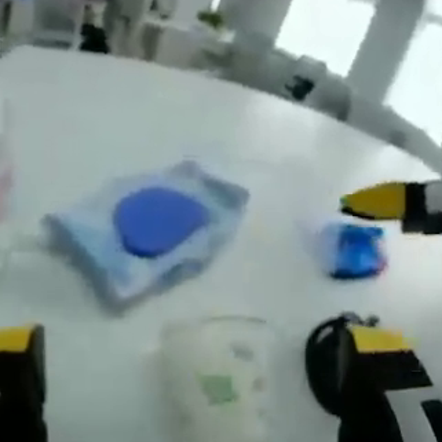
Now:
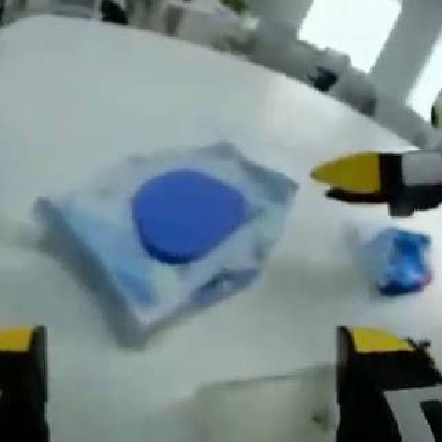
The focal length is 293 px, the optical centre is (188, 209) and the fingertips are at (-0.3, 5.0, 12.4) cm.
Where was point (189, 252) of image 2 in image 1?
[157, 249]
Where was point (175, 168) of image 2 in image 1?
[148, 186]
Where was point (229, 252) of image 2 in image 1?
[189, 247]
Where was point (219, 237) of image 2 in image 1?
[182, 237]
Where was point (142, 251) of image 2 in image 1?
[122, 249]
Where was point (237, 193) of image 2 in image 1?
[197, 203]
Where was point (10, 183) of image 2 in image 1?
[21, 204]
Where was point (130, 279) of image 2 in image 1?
[113, 269]
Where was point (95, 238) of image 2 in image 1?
[88, 241]
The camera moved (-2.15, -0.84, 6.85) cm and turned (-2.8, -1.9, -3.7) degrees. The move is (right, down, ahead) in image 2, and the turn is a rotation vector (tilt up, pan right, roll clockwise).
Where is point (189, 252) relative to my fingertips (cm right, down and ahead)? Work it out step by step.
Match in image 1: (157, 249)
Lens distortion: small
With the camera's turn undone = (157, 249) rotated by (2.8, 1.9, 3.7) degrees = (165, 233)
Shift in x = 165 - 189 = -24 px
Pixels from centre = 165 - 188 = -23 px
Depth = (focal length * move right - pixels from centre * move ahead) / shift = (293 * (-2.15) - (-23) * 6.85) / (-24) = (-629.95 - (-157.55)) / (-24) = -472.4 / (-24) = 19.7 cm
Right of the camera = (x - centre x) * depth / focal length = (189 - 188) * 19.7 / 293 = 0.1 cm
Down from the camera = (y - centre y) * depth / focal length = (252 - 209) * 19.7 / 293 = 2.9 cm
From the fingertips = (right, down, depth) - fingertips = (0.1, 2.9, 19.7) - (-0.3, 5.0, 12.4) = (0.4, -2.1, 7.3) cm
Would closing now pinch that exact spot? no
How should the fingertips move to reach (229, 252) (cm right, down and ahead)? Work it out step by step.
Match in image 1: (189, 247)
Lens distortion: small
With the camera's turn undone = (189, 247) rotated by (2.8, 1.9, 3.7) degrees = (197, 233)
Shift in x = 197 - 229 = -32 px
Pixels from centre = 197 - 188 = 9 px
Depth = (focal length * move right - pixels from centre * move ahead) / shift = (293 * (-2.15) - 9 * 6.85) / (-32) = (-629.95 - 61.65) / (-32) = -691.6 / (-32) = 21.6 cm
Right of the camera = (x - centre x) * depth / focal length = (229 - 188) * 21.6 / 293 = 3.0 cm
Down from the camera = (y - centre y) * depth / focal length = (252 - 209) * 21.6 / 293 = 3.2 cm
From the fingertips = (right, down, depth) - fingertips = (3.0, 3.2, 21.6) - (-0.3, 5.0, 12.4) = (3.3, -1.8, 9.2) cm
Would closing now pinch that exact spot? no
